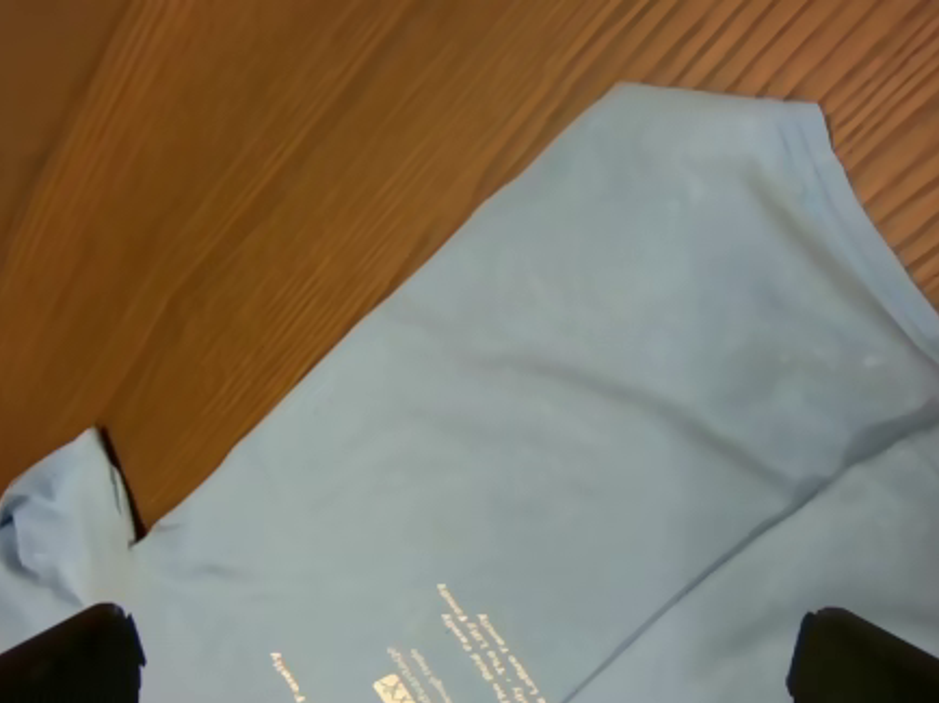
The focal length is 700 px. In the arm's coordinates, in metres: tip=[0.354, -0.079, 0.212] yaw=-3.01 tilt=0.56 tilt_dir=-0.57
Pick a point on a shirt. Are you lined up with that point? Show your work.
Shirt: pixel (647, 433)
Going straight down, the gripper lands at: (693, 434)
Error right in the image ≈ -0.019 m
Error up in the image ≈ 0.000 m
Image right, in the arm's axes = (cos(yaw), sin(yaw)) = (cos(-3.01), sin(-3.01)) = (-0.991, -0.131)
Image up, in the arm's axes = (-sin(yaw), cos(yaw)) = (0.131, -0.991)
Move = error right × image right + error up × image up = -0.019 × (-0.991, -0.131) + 0.000 × (0.131, -0.991) = (0.019, 0.002) m
Goal = tip + move = (0.354, -0.079) + (0.019, 0.002) = (0.373, -0.077) m
Distance to move = √(0.019² + 0.002²) = 0.019 m
Lined up (within 0.02 m)? 0.019 < 0.02, so yes
